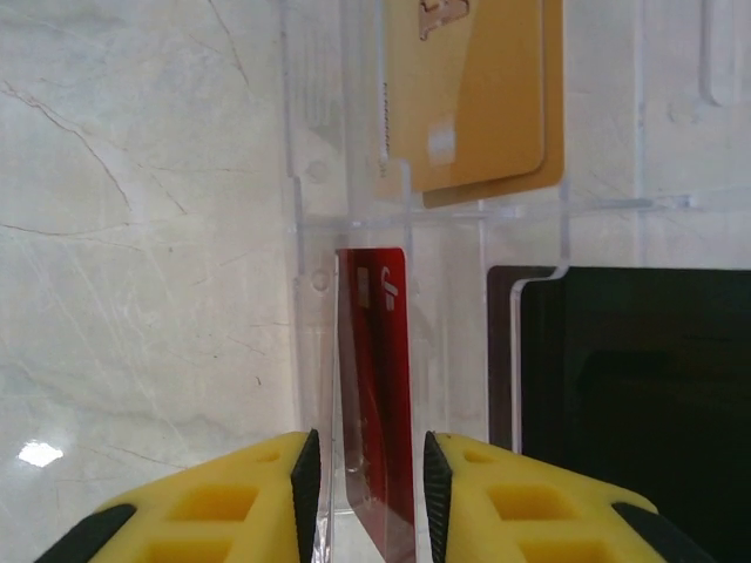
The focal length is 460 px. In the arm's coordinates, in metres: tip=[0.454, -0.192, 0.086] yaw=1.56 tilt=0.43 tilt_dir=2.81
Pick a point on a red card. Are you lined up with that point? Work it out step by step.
Red card: pixel (373, 399)
Spot straight below the gripper: (349, 393)
Gap right in the image ≈ 0.005 m
Gap up in the image ≈ 0.002 m
Image right, in the arm's axes = (cos(yaw), sin(yaw)) = (cos(1.56), sin(1.56)) = (0.011, 1.000)
Image up, in the arm's axes = (-sin(yaw), cos(yaw)) = (-1.000, 0.011)
Move = gap right × image right + gap up × image up = 0.005 × (0.011, 1.000) + 0.002 × (-1.000, 0.011) = (-0.002, 0.005) m
Target = tip + move = (0.454, -0.192) + (-0.002, 0.005) = (0.452, -0.187) m
Length of the move = √((-0.002)² + 0.005²) = 0.005 m
Lined up (within 0.02 m)? 0.005 < 0.02, so yes
